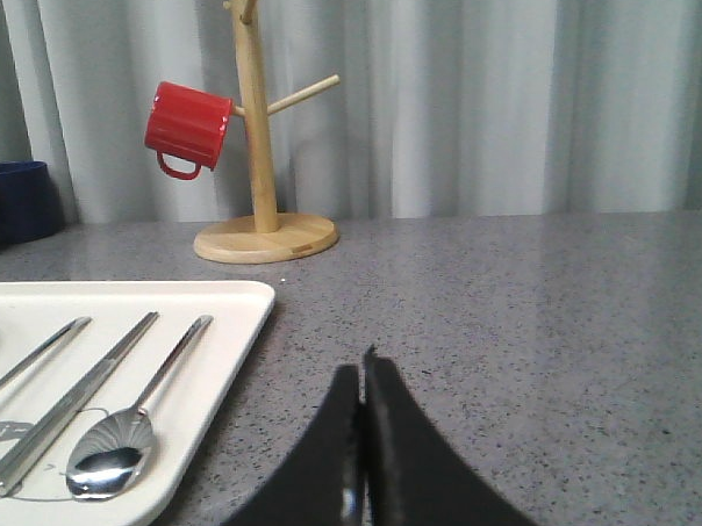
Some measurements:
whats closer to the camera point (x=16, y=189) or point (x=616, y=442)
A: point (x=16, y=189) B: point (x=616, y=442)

B

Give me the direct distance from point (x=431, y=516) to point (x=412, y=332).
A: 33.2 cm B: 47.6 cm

A

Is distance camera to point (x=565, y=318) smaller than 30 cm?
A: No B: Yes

A

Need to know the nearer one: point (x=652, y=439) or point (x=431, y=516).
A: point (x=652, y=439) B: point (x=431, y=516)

B

